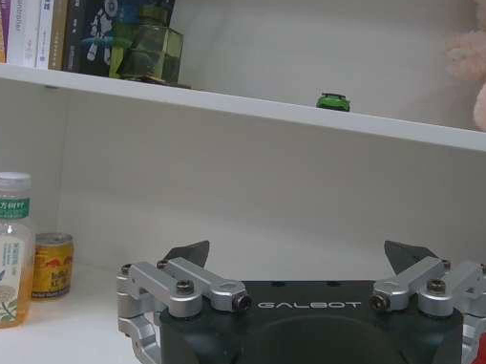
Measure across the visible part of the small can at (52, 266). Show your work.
Real size ≈ 9.9 cm
Endpoints: (50, 298), (56, 233)
Size in pixels = √((56 - 50)² + (298 - 233)²) = 65 px
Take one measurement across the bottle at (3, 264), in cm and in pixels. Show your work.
Real size ≈ 20.4 cm
Endpoints: (0, 328), (9, 173)
Size in pixels = √((9 - 0)² + (328 - 173)²) = 155 px
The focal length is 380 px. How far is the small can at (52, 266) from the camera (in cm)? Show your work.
Depth = focal length × real size / size in pixels = 380 × 9.9 / 65 = 57.9 cm
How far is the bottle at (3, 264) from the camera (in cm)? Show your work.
Depth = focal length × real size / size in pixels = 380 × 20.4 / 155 = 50.0 cm
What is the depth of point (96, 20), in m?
0.502
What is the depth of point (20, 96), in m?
0.592
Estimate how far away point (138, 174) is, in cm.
68.5
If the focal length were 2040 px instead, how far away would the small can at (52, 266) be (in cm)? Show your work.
Depth = focal length × real size / size in pixels = 2040 × 9.9 / 65 = 310.7 cm
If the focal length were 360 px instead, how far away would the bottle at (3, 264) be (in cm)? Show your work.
Depth = focal length × real size / size in pixels = 360 × 20.4 / 155 = 47.4 cm
